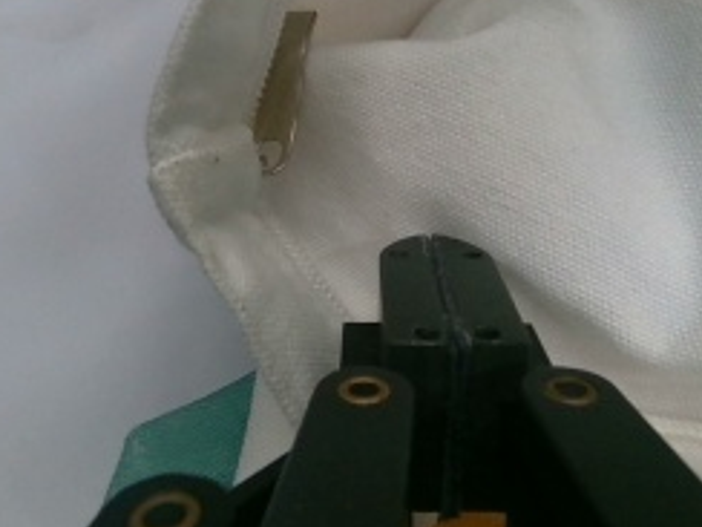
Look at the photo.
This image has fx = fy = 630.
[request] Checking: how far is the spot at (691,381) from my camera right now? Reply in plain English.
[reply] The spot at (691,381) is at a depth of 9.4 centimetres.
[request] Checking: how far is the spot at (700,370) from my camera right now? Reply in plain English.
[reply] The spot at (700,370) sits 9.3 centimetres from the camera.
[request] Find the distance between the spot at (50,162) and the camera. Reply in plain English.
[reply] The distance between the lens and the spot at (50,162) is 14.7 centimetres.
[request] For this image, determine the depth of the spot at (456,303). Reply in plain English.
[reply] The distance from the camera to the spot at (456,303) is 8.5 centimetres.
